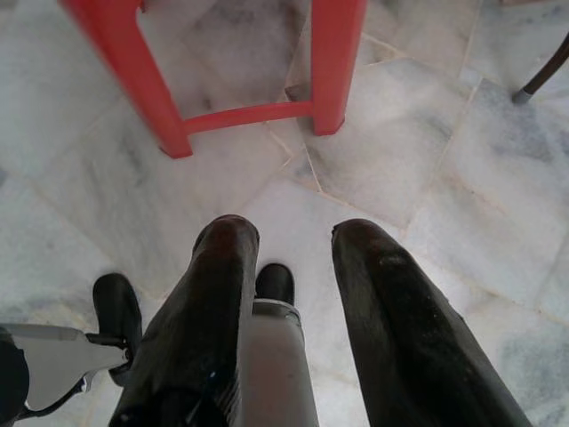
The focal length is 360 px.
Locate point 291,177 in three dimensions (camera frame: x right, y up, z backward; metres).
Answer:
(0.017, 0.053, -0.660)

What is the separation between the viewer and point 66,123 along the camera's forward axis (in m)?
0.67

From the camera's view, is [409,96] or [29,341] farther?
[409,96]

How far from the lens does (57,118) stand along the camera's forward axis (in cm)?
67.1

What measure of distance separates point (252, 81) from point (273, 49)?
74 mm

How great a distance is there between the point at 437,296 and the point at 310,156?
610 mm

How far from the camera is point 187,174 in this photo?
660 mm

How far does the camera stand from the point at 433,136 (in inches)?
26.46

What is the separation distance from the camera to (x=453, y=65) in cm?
68.6

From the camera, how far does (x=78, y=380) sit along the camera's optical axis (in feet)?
1.37

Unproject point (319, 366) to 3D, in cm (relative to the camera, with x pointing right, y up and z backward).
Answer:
(6.7, -28.5, -62.9)

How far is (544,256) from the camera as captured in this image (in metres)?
0.65

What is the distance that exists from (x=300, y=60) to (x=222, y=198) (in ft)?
0.99

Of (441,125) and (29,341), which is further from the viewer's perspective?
(441,125)

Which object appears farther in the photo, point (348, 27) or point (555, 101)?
point (555, 101)

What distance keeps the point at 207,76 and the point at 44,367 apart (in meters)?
0.53

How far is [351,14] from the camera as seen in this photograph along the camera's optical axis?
14.16 inches

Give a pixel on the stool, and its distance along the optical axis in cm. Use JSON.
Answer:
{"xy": [330, 62], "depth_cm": 43.5}
